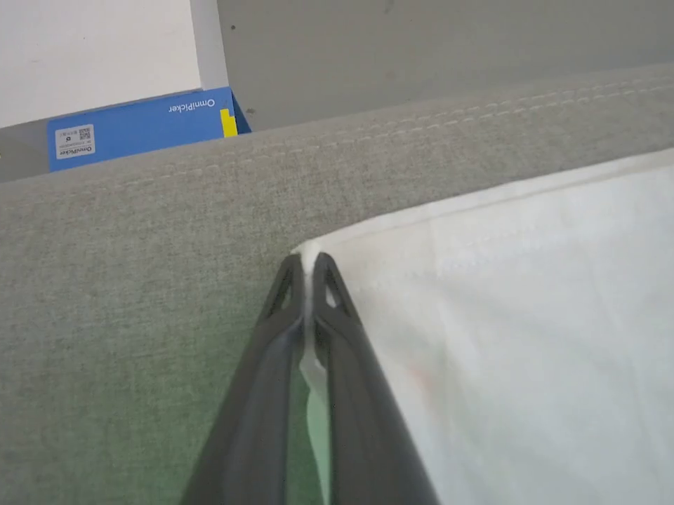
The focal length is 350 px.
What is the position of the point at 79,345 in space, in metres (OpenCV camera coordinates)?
(-0.078, 0.029, 0.096)

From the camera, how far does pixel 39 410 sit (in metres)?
0.095

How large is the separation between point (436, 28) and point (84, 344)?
1.853ft

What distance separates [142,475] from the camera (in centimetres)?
9.5

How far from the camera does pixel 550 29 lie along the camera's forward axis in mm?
497

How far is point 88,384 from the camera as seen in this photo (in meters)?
0.096

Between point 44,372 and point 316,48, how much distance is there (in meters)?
0.509

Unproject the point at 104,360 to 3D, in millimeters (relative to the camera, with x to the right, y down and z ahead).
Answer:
(-70, 33, 96)

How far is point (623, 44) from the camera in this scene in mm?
503

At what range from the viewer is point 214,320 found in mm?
98

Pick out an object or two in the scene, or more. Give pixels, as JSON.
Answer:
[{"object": "garment", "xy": [550, 337]}]

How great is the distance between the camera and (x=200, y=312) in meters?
0.097

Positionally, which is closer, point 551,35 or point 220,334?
point 220,334

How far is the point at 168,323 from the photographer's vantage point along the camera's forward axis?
3.79 inches

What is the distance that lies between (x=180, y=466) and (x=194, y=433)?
1.0cm

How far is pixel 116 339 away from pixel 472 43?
22.32 inches
